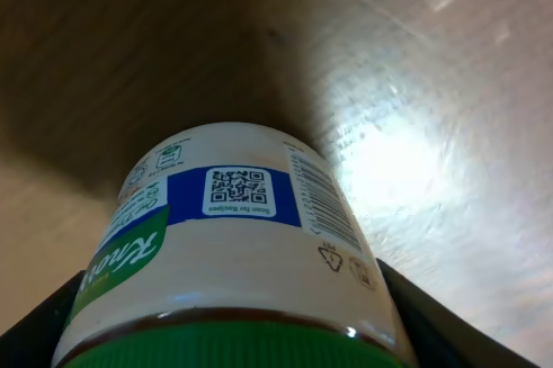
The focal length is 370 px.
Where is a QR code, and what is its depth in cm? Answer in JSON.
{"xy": [238, 189], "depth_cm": 6.6}
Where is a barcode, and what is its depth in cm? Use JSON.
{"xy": [330, 220], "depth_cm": 6.7}
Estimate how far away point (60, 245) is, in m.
0.127
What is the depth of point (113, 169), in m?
0.110
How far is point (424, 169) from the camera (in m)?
0.108
